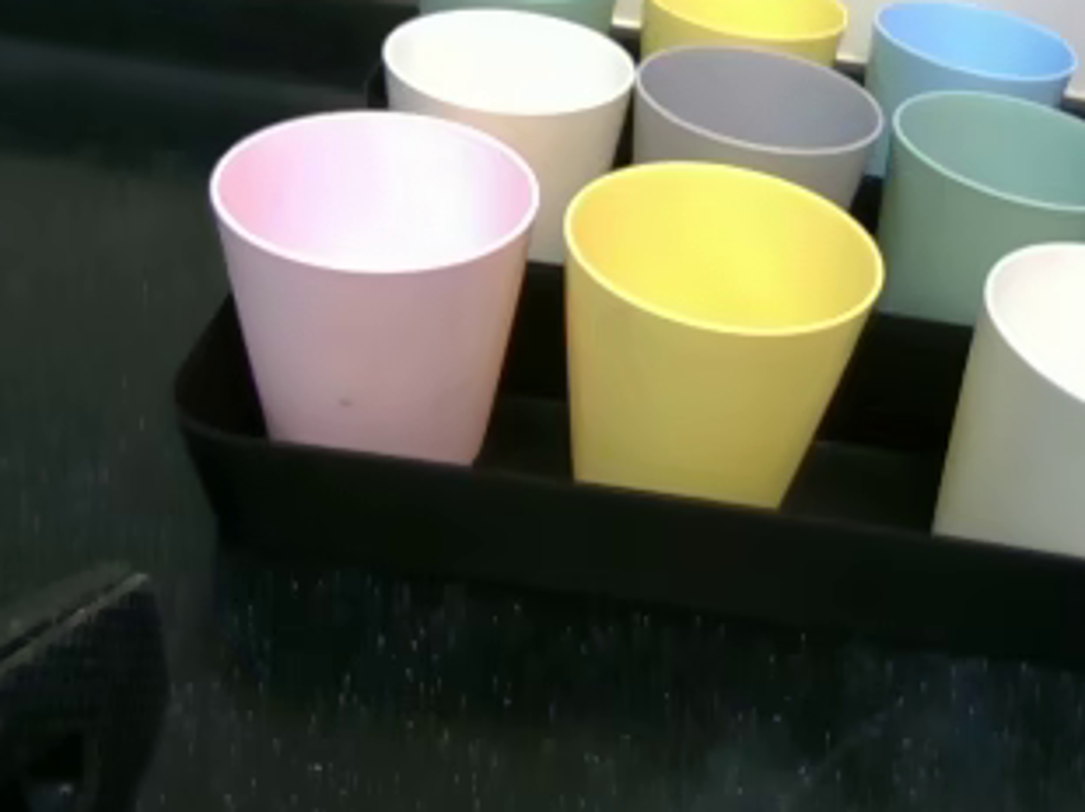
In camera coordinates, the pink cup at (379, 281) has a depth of 0.24 m.
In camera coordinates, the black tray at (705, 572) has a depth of 0.28 m.
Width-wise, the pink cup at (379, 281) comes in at 0.07 m.
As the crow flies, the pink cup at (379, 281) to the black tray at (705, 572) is 0.11 m.
